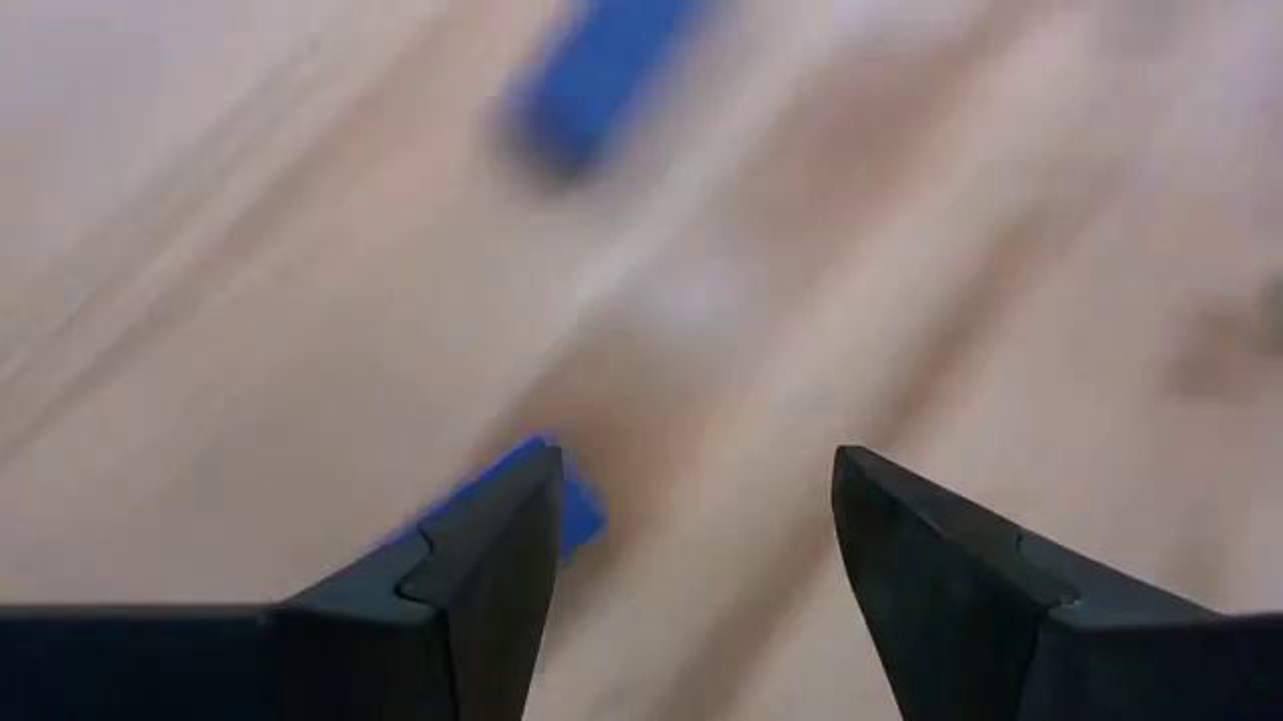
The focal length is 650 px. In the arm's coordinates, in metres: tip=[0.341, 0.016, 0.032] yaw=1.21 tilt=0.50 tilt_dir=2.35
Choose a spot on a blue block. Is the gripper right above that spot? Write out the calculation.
Blue block: pixel (608, 59)
Going straight down, the gripper lands at: (646, 466)
Offset right in the picture ~ -0.012 m
Offset up in the picture ~ 0.092 m
Picture right, in the arm's axes = (cos(yaw), sin(yaw)) = (cos(1.21), sin(1.21)) = (0.353, 0.936)
Picture up, in the arm's axes = (-sin(yaw), cos(yaw)) = (-0.936, 0.353)
Move = offset right * picture right + offset up * picture up = -0.012 * (0.353, 0.936) + 0.092 * (-0.936, 0.353) = (-0.090, 0.021) m
New position = tip + move = (0.341, 0.016) + (-0.090, 0.021) = (0.251, 0.037) m
Distance to move = sqrt((-0.090)**2 + 0.021**2) = 0.092 m
Lined up (within 0.02 m)? 0.092 >= 0.02, so no
